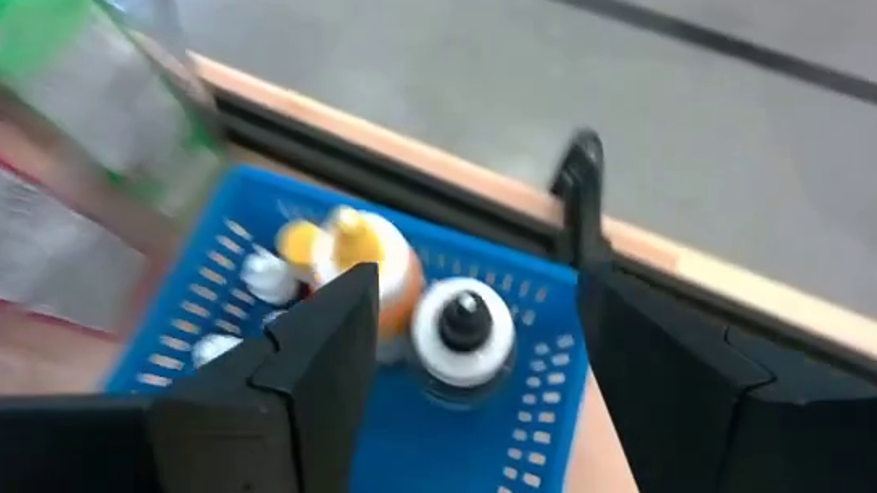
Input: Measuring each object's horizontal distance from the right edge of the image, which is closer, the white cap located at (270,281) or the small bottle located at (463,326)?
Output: the small bottle
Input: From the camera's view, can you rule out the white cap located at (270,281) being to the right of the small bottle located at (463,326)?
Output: yes
